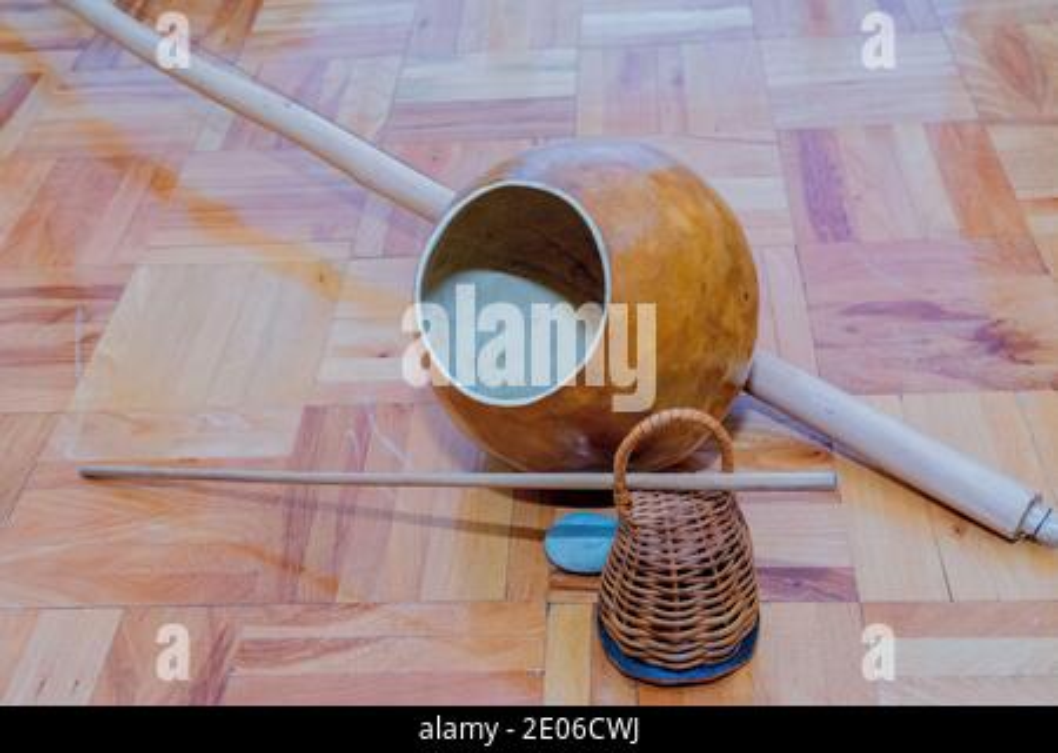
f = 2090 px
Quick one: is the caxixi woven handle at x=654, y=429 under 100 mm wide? Yes
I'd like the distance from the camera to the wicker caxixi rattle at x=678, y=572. 1073 mm
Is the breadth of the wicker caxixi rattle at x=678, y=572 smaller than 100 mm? Yes
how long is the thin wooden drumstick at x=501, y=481 376 mm
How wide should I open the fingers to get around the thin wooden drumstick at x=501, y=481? 7 mm
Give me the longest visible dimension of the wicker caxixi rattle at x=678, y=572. 142 mm
